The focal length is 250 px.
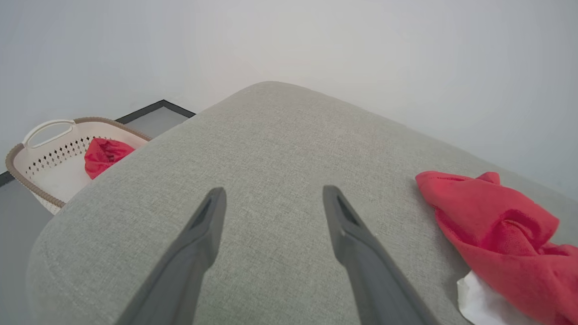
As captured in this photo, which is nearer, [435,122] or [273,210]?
[273,210]

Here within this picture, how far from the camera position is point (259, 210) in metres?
0.24

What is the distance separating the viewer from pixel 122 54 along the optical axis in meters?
0.69

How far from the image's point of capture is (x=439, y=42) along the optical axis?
54.1 cm

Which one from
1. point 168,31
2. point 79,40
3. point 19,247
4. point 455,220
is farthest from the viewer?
point 168,31

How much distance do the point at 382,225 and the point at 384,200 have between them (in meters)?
0.04

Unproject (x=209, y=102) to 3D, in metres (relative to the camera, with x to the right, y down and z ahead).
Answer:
(-0.289, -0.216, 0.861)

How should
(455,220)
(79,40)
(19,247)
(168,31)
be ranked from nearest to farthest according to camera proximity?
(455,220), (19,247), (79,40), (168,31)

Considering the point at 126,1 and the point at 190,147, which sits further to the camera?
the point at 126,1

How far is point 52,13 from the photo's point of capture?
1.547ft

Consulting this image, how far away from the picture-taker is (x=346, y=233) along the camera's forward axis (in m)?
0.08

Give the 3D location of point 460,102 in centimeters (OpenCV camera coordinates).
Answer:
(41.6, -14.5, 59.9)

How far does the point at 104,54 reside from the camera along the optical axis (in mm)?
634

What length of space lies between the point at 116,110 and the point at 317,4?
69.9cm

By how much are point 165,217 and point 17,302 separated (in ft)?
1.42

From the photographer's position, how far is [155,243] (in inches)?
8.10

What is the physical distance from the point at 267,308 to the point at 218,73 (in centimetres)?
74.4

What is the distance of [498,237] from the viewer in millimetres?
214

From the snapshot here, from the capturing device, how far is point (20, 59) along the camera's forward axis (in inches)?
17.92

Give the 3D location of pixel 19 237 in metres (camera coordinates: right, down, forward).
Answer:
(-0.545, 0.153, 0.449)

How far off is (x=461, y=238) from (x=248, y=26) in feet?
2.21

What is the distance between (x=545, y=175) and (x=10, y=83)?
127.2cm
